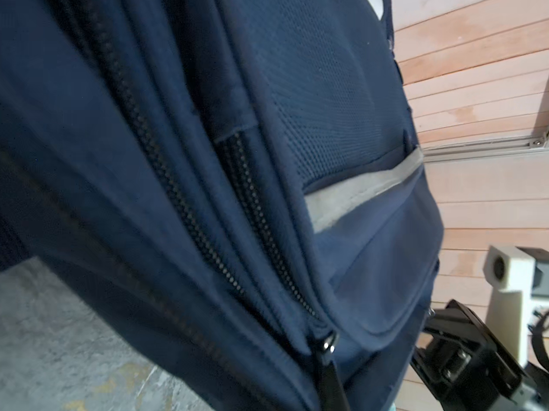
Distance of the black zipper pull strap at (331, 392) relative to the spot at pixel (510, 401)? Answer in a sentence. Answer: The vector from the spot at pixel (510, 401) to the black zipper pull strap at (331, 392) has a length of 8.5 inches.
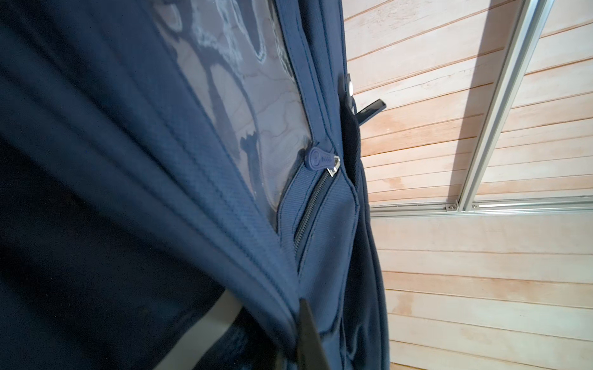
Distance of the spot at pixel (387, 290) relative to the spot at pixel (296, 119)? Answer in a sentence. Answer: The vector from the spot at pixel (296, 119) to the spot at pixel (387, 290) has a length of 29.7 inches.
